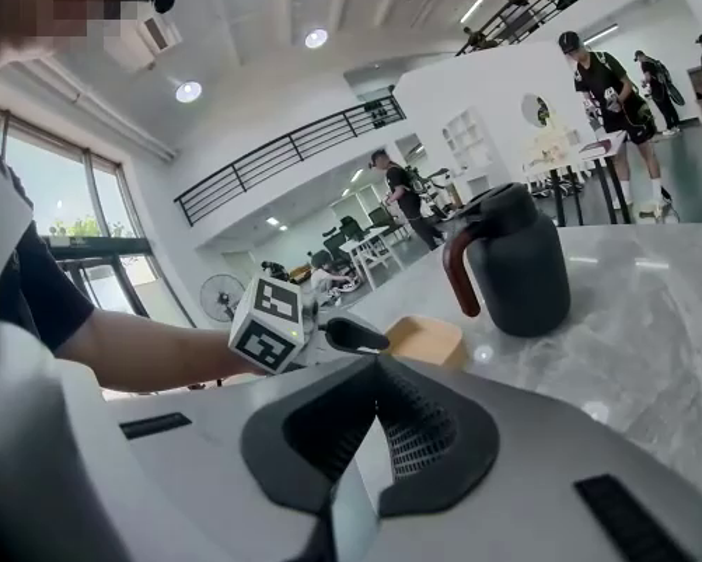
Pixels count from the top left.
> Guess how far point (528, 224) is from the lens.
0.6 feet.
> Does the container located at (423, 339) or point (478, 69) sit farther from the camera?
Point (478, 69).
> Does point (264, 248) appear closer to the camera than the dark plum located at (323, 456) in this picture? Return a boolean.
Not in this picture.
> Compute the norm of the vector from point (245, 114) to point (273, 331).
19.4 feet.
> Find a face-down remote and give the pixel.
No face-down remote visible.
